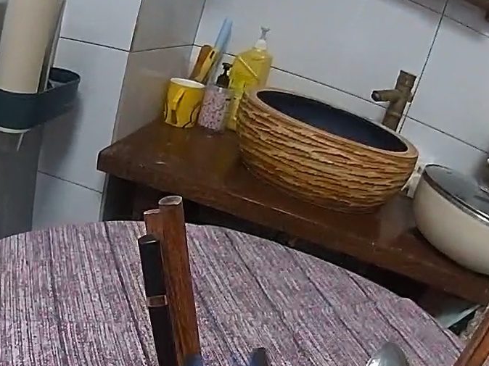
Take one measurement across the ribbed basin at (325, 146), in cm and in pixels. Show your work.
Real size: about 34.6 cm
Edge pixels: (235, 123), (404, 186)
Size in the image = sqrt((404 - 235)^2 + (186 - 123)^2) = 180 px
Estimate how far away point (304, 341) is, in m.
0.47
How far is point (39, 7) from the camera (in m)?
0.53
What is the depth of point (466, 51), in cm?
94.3
